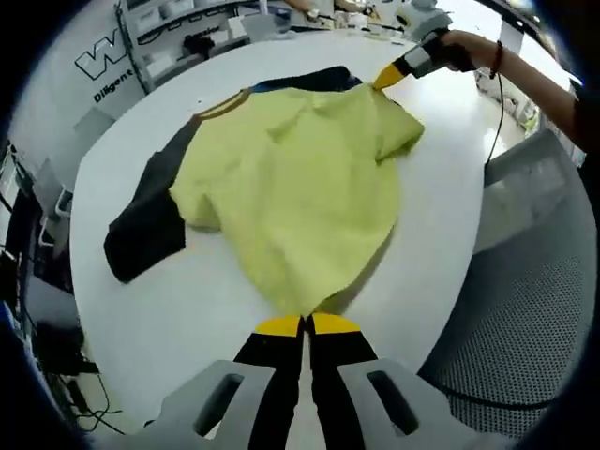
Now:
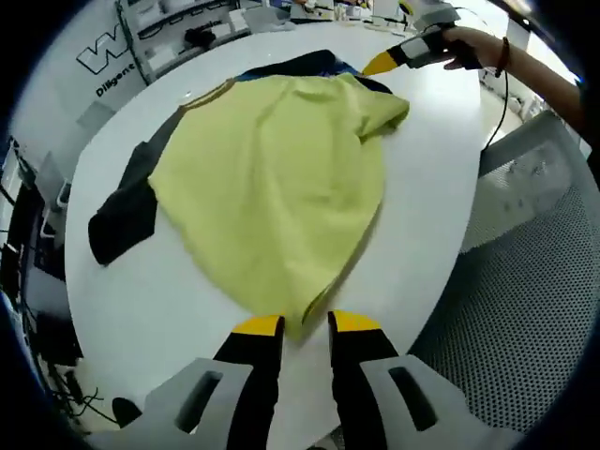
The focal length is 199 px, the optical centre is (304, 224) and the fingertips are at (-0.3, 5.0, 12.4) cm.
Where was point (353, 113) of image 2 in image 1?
[369, 132]
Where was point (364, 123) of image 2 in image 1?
[380, 144]
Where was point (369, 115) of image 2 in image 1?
[387, 136]
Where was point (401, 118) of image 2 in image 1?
[416, 140]
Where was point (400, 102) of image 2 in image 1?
[415, 124]
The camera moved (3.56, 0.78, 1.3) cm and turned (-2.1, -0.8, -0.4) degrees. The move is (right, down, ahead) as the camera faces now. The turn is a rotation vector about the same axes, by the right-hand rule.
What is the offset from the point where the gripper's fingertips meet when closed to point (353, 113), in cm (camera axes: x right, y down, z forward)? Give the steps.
Match in image 1: (369, 132)
Lens distortion: too large to triangulate
Estimated depth: about 22.0 cm
Right of the camera: about 6.3 cm
Down from the camera: about -14.1 cm
From the fingertips = (right, down, depth) - fingertips = (6.3, -14.1, 22.0) - (-0.3, 5.0, 12.4) = (6.6, -19.1, 9.6) cm
Between the fingers? no
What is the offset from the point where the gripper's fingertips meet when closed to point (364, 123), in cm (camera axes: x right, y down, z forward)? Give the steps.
Match in image 1: (380, 144)
Lens distortion: too large to triangulate
Estimated depth: about 21.7 cm
Right of the camera: about 7.5 cm
Down from the camera: about -12.6 cm
From the fingertips = (right, down, depth) - fingertips = (7.5, -12.6, 21.7) - (-0.3, 5.0, 12.4) = (7.8, -17.6, 9.3) cm
Between the fingers? no
